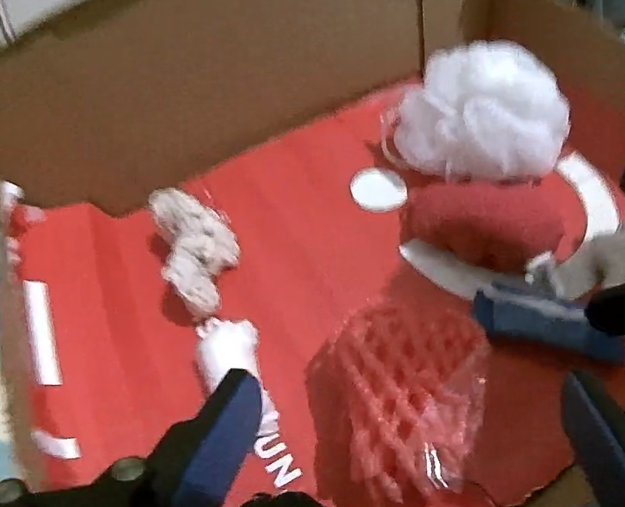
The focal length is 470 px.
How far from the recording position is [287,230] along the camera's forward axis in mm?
256

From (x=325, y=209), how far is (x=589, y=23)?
19.8cm

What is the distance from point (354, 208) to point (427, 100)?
0.071m

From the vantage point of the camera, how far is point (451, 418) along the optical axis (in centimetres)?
13.5

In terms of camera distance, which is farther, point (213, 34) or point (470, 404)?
point (213, 34)

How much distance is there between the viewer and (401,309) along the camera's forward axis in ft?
0.554

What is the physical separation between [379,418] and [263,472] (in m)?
0.072

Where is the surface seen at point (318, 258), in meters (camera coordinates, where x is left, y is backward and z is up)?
(-0.003, -0.242, -0.003)

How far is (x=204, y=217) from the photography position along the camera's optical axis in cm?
22.8

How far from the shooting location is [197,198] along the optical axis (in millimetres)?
282

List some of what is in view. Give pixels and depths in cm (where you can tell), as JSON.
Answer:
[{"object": "open cardboard box", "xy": [225, 80], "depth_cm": 25.5}, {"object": "knotted whitish cloth", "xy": [194, 248], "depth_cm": 22.3}, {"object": "red cushion", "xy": [482, 222], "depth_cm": 20.7}, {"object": "red foam net", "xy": [409, 394]}, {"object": "white mesh bath puff", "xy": [482, 114]}, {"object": "white roll", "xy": [225, 344], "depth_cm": 19.7}]

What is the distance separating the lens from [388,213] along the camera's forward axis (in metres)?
0.251

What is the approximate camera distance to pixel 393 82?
0.308m

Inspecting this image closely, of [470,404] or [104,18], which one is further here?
[104,18]

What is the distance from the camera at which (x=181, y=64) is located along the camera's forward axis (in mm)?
235

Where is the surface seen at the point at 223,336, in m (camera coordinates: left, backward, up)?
(0.039, -0.199, -0.035)

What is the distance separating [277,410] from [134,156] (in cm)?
16.5

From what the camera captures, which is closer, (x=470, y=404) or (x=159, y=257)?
(x=470, y=404)
